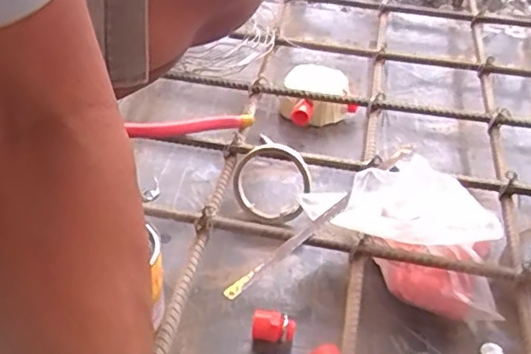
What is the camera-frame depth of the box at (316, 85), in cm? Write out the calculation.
Opposite edges: (279, 107), (356, 107)
Actual size parallel to the image plane ~ 10.9 cm
Size in pixels = 356 - 279 = 77 px
Focal length ~ 610 px
Depth = focal length * actual size / size in pixels = 610 * 10.9 / 77 = 86.4 cm
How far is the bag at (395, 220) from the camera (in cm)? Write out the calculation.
Opposite edges: (352, 181), (502, 317)
Actual size parallel to the image plane ~ 20.0 cm
Size in pixels = sqrt((502 - 352)**2 + (317 - 181)**2) = 202 px
Depth = focal length * actual size / size in pixels = 610 * 20.0 / 202 = 60.4 cm
